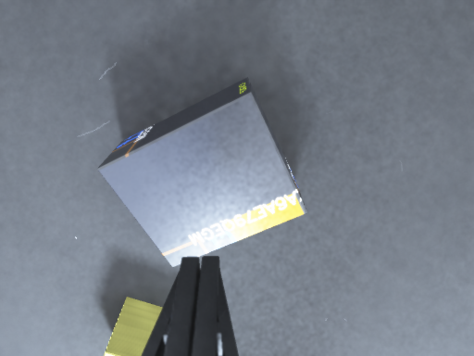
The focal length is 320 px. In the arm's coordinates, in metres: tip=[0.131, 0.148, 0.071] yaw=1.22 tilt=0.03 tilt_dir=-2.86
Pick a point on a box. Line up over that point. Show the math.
Box: at (205, 175)
Spot straight below the gripper: (209, 203)
Error right in the picture ~ -0.001 m
Error up in the picture ~ 0.011 m
Picture right, in the arm's axes = (cos(yaw), sin(yaw)) = (cos(1.22), sin(1.22)) = (0.344, 0.939)
Picture up, in the arm's axes = (-sin(yaw), cos(yaw)) = (-0.939, 0.344)
Move = error right * picture right + error up * picture up = -0.001 * (0.344, 0.939) + 0.011 * (-0.939, 0.344) = (-0.011, 0.003) m
Goal = tip + move = (0.131, 0.148) + (-0.011, 0.003) = (0.120, 0.151) m
Length of the move = sqrt((-0.011)**2 + 0.003**2) = 0.011 m
Lined up already (within 0.02 m)? 0.011 < 0.02, so yes
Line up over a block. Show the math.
Block: at (132, 328)
Spot straight below the gripper: (209, 203)
Error right in the picture ~ -0.048 m
Error up in the picture ~ -0.087 m
Picture right, in the arm's axes = (cos(yaw), sin(yaw)) = (cos(1.22), sin(1.22)) = (0.344, 0.939)
Picture up, in the arm's axes = (-sin(yaw), cos(yaw)) = (-0.939, 0.344)
Move = error right * picture right + error up * picture up = -0.048 * (0.344, 0.939) + (-0.087) * (-0.939, 0.344) = (0.065, -0.075) m
Goal = tip + move = (0.131, 0.148) + (0.065, -0.075) = (0.196, 0.073) m
Length of the move = sqrt(0.065**2 + (-0.075)**2) = 0.099 m
Lined up already (within 0.02 m)? 0.099 >= 0.02, so no
